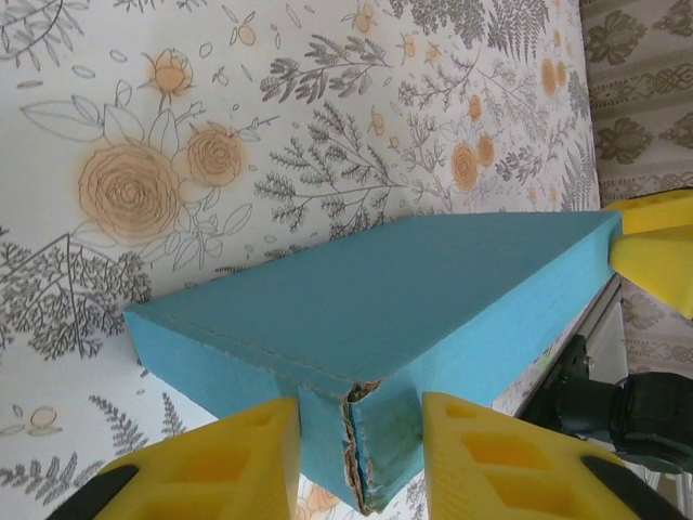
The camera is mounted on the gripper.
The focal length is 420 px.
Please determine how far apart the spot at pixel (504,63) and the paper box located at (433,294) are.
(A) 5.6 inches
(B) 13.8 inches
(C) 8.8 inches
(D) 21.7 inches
B
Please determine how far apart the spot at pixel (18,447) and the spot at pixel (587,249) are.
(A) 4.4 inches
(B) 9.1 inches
B
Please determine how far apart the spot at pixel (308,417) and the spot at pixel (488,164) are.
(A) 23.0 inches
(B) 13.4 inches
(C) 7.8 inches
B
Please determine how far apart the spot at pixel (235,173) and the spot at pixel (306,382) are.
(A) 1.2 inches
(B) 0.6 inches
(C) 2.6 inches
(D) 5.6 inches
D
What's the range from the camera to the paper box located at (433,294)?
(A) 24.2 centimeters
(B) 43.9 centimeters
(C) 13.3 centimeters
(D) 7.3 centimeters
C
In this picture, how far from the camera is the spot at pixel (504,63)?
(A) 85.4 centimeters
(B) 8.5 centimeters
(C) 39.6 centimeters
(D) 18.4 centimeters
C
